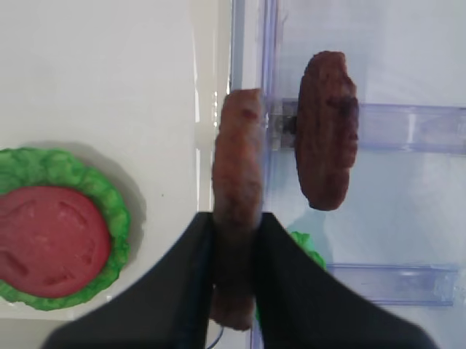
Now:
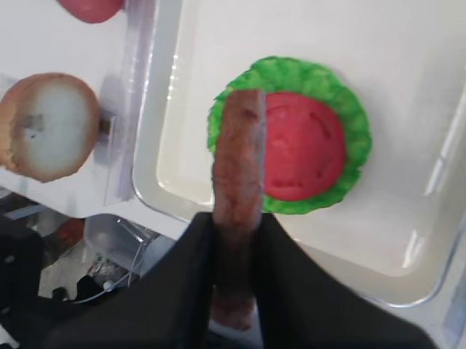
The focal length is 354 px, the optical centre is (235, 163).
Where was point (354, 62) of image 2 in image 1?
[99, 136]
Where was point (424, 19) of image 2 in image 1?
[149, 88]
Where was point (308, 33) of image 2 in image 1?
[44, 115]
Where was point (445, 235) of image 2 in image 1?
hidden
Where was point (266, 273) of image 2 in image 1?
on the gripper
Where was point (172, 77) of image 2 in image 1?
out of view
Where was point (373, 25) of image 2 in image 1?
[105, 99]
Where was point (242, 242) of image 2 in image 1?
moved
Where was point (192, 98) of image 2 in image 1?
out of view
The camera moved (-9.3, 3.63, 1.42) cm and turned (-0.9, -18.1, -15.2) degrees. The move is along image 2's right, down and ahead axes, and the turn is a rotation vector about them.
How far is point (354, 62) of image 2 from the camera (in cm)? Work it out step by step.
Match in image 1: (99, 136)
Lens distortion: small
Without the rotation = (99, 136) rotated by (0.9, 18.1, 15.2) degrees = (227, 114)
Disparity in x = 227 - 354 = -127 px
Pixels from centre = 227 - 235 = -8 px
Depth = (focal length · move right - pixels from centre · move ahead) / disparity = (354 · (-9.3) - (-8) · 1.42) / (-127) = (-3292.2 - (-11.36)) / (-127) = -3280.84 / (-127) = 25.8 cm
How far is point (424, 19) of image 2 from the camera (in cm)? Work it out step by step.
Match in image 1: (149, 88)
Lens distortion: small
Without the rotation = (149, 88) rotated by (0.9, 18.1, 15.2) degrees = (284, 79)
Disparity in x = 284 - 424 = -140 px
Pixels from centre = 284 - 235 = 49 px
Depth = (focal length · move right - pixels from centre · move ahead) / disparity = (354 · (-9.3) - 49 · 1.42) / (-140) = (-3292.2 - 69.58) / (-140) = -3361.78 / (-140) = 24.0 cm
